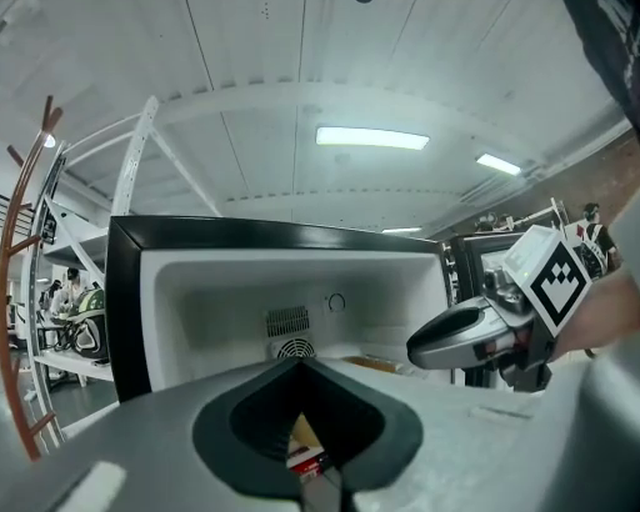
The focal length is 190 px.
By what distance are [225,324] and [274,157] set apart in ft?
7.937

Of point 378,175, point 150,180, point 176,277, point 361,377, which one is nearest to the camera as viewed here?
point 361,377

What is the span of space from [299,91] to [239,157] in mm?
1135

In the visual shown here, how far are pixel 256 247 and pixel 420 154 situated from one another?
316.2 centimetres

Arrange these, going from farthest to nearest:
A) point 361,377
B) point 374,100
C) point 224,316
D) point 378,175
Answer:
point 378,175, point 374,100, point 224,316, point 361,377

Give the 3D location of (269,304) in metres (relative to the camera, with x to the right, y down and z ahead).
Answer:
(-0.090, 0.087, 0.322)

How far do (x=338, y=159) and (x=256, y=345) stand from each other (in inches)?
80.64

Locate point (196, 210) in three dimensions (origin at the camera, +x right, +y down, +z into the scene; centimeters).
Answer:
(-84.8, -32.9, 112.9)

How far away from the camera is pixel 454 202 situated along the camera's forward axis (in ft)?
13.571

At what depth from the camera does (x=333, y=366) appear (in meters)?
0.091

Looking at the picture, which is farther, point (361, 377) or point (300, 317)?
point (300, 317)

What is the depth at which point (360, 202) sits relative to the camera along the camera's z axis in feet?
12.305

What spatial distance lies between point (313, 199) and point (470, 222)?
13.783 feet

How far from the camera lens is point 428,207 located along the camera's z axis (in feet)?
14.137

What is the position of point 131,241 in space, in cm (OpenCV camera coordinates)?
(-10.3, -0.9, 7.4)

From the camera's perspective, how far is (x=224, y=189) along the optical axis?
263.0 cm

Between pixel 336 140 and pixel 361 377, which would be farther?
pixel 336 140

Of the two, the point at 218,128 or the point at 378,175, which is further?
the point at 378,175

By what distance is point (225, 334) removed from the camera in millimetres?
265

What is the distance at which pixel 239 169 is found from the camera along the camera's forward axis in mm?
2267

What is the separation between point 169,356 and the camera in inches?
3.43

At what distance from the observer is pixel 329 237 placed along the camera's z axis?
0.158 m

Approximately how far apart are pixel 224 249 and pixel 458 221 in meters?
5.943
